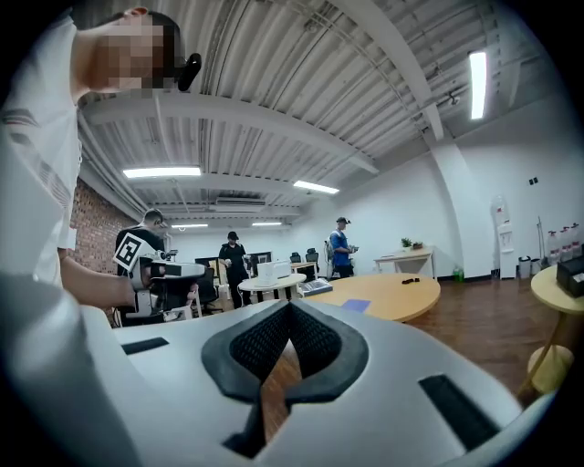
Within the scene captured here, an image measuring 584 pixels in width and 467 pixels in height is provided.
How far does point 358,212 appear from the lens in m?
3.625

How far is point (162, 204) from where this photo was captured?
3.297 metres

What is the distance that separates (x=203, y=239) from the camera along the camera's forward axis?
5042 mm

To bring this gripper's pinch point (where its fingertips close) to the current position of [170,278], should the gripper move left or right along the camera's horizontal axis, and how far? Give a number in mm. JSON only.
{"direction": "left", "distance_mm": 210}

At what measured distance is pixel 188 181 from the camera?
2387 mm

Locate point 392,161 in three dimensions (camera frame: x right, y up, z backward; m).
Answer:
(2.401, 1.617, -2.579)

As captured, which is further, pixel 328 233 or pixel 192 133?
pixel 328 233

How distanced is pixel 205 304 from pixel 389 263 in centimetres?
423.2

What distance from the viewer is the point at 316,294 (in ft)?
3.460

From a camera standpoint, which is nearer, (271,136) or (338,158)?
(271,136)

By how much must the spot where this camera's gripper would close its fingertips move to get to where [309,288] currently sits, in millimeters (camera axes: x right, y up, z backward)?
(172, -428, -985)

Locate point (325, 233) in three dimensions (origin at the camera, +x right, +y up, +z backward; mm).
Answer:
(1248, -101, -4770)

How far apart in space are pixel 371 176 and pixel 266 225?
419.0cm

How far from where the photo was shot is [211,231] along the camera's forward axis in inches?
205.07

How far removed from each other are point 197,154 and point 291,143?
1.724m

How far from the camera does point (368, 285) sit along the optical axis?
99.3 centimetres

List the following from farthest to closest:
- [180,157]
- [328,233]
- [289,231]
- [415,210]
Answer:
1. [289,231]
2. [328,233]
3. [415,210]
4. [180,157]

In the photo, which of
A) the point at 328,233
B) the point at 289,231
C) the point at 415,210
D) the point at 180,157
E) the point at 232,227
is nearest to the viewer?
the point at 180,157

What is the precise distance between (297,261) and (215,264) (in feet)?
11.645

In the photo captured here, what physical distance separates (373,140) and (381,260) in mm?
2040

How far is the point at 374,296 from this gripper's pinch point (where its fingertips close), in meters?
0.921

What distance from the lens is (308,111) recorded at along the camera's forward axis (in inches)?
63.42

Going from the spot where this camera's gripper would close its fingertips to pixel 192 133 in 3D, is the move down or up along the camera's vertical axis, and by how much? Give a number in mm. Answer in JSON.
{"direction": "up", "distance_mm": 1542}

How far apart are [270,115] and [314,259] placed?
4107 mm

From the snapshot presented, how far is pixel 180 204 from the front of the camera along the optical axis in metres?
3.541

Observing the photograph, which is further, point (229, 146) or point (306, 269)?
point (306, 269)

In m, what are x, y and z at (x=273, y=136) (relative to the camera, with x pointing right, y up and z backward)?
(-0.277, 1.581, -2.026)
